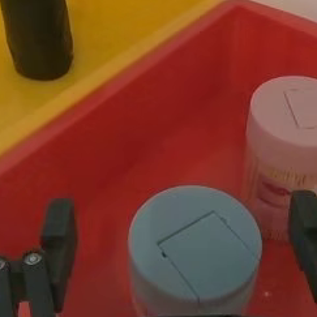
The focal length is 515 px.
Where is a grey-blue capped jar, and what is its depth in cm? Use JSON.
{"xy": [196, 248], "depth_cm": 18.6}
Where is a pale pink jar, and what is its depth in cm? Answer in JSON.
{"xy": [300, 135], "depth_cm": 23.3}
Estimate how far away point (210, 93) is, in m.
0.36
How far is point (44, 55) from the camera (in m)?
0.37
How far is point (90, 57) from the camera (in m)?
0.40
